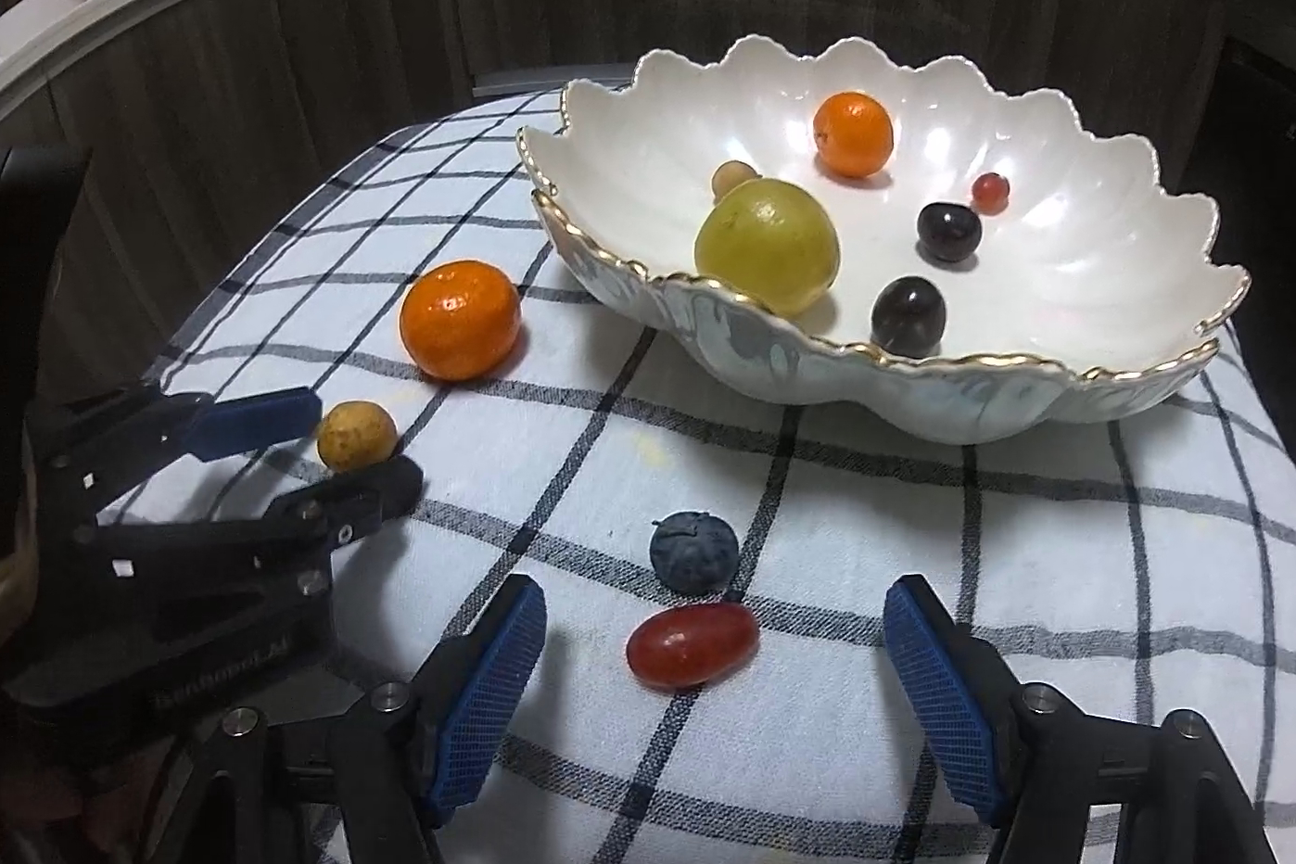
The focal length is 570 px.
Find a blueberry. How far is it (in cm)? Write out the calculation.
Location: (692, 552)
Edge pixels: (648, 554), (739, 554)
Size in pixels = 739 - 648 = 91 px
Physical size ~ 2.3 cm
Distance from the camera = focal length * physical size / size in pixels = 570 * 2.3 / 91 = 14.4 cm
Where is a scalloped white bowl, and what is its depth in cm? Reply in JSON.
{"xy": [799, 362], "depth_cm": 12.3}
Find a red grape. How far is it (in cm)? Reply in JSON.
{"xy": [692, 645], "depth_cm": 11.9}
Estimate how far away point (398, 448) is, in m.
0.17
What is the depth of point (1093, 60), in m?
0.48
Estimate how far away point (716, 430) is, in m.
0.18
